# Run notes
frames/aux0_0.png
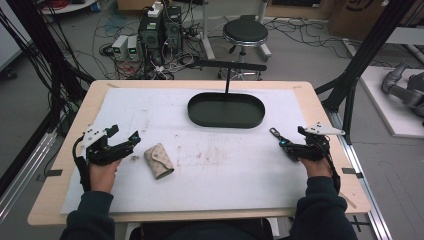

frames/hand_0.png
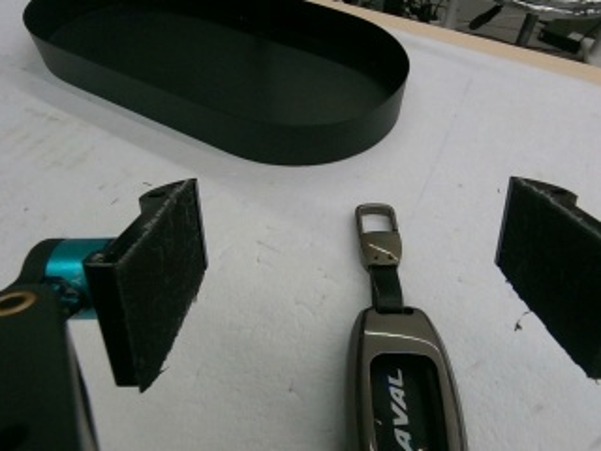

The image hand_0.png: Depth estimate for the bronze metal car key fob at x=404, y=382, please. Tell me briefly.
Roughly 14.8cm.
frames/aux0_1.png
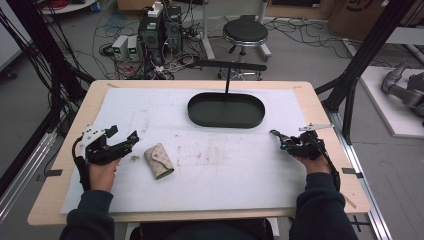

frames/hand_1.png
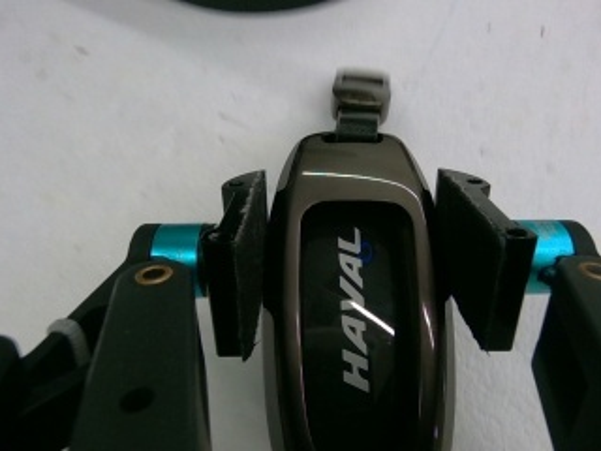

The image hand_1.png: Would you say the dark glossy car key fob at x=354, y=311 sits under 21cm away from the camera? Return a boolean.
true
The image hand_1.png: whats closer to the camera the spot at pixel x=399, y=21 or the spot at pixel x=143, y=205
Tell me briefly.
Going with the spot at pixel x=143, y=205.
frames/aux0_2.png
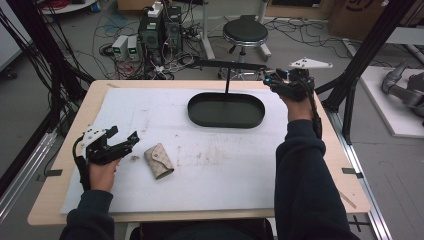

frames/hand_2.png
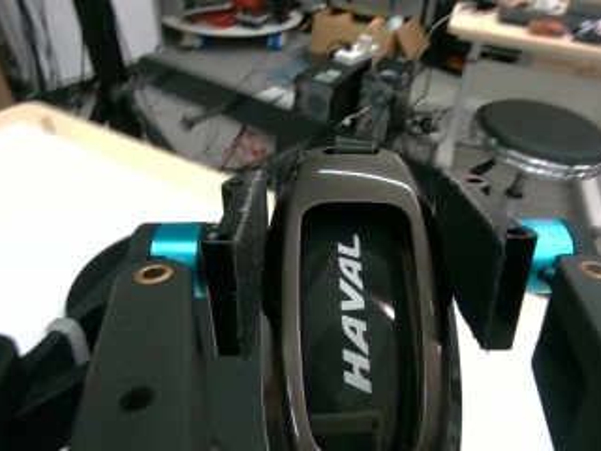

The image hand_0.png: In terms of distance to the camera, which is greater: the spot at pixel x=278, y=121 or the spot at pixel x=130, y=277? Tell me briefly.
My answer is the spot at pixel x=278, y=121.
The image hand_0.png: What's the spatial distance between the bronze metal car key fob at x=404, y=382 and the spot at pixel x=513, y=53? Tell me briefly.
The distance is about 33.5cm.
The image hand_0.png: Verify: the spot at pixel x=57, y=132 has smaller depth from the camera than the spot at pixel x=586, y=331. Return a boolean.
false
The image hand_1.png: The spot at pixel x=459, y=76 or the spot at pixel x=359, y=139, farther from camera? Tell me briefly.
It would be the spot at pixel x=459, y=76.
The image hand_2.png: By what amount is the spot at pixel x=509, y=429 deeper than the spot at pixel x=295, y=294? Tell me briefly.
19.9cm more distance.
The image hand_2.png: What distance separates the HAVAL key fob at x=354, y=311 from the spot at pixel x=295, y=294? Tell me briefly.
It comes to 1.4cm.
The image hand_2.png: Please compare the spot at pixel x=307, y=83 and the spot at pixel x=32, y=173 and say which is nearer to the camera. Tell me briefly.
It's the spot at pixel x=32, y=173.
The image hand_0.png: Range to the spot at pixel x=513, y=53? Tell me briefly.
35.6cm from the camera.
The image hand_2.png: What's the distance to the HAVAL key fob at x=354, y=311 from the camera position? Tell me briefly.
The camera is 9.4cm from the HAVAL key fob at x=354, y=311.
